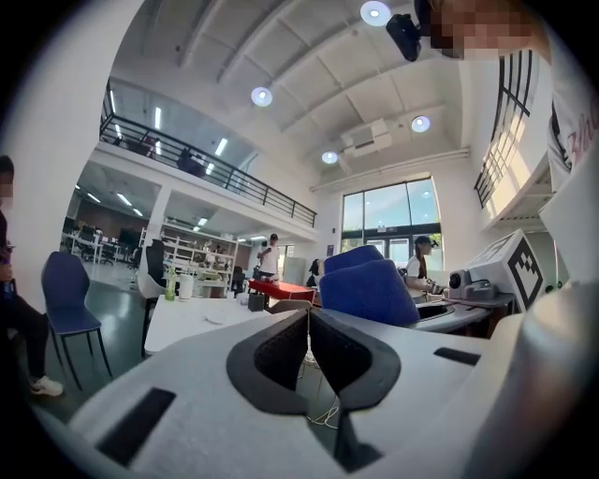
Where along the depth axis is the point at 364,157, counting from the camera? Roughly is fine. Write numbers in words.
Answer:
five hundred three centimetres
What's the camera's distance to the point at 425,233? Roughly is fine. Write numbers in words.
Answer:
three hundred sixty centimetres
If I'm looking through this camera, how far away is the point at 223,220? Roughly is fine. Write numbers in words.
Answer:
four hundred sixty-one centimetres
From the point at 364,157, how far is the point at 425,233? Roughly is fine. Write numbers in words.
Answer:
three hundred sixty-seven centimetres
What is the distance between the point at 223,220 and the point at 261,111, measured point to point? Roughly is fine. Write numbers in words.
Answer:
four hundred nineteen centimetres
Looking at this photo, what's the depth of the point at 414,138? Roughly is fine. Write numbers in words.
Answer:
three hundred sixty-seven centimetres
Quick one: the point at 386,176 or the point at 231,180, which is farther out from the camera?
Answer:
the point at 386,176
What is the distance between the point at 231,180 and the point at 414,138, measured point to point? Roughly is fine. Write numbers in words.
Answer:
six hundred twenty-six centimetres
